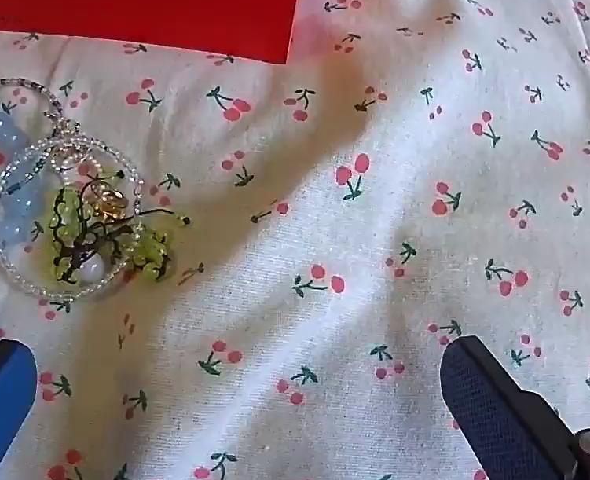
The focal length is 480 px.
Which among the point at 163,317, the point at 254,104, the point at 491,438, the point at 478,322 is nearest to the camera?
the point at 491,438

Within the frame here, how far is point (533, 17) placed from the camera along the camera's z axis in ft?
0.784

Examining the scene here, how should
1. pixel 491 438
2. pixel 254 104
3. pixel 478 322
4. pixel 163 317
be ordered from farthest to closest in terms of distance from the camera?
pixel 254 104 > pixel 478 322 > pixel 163 317 > pixel 491 438

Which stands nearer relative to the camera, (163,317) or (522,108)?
(163,317)

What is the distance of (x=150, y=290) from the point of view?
0.163 m

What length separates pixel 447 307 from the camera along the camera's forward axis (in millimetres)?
171

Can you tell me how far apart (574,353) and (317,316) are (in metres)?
0.107

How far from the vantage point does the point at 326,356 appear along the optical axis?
0.528 feet

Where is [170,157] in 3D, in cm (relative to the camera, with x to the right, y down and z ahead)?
(-4.8, -3.2, 18.2)

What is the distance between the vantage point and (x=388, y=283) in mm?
173

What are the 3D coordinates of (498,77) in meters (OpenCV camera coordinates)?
(0.098, -0.074, 0.205)

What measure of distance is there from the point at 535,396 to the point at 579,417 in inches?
4.27

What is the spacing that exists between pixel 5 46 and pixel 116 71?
0.218 ft

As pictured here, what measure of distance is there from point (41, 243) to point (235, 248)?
76mm

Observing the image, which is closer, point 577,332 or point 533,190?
point 577,332

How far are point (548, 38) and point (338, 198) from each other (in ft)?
0.580

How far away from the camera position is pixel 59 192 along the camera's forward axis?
6.80 inches

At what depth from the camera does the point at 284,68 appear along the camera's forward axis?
202mm

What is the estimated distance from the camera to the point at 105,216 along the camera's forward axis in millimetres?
173

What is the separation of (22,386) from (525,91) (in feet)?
0.768

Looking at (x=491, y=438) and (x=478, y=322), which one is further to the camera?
(x=478, y=322)

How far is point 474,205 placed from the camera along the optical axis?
189mm

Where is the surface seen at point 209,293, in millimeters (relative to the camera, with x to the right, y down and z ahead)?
(-27, 17, 152)
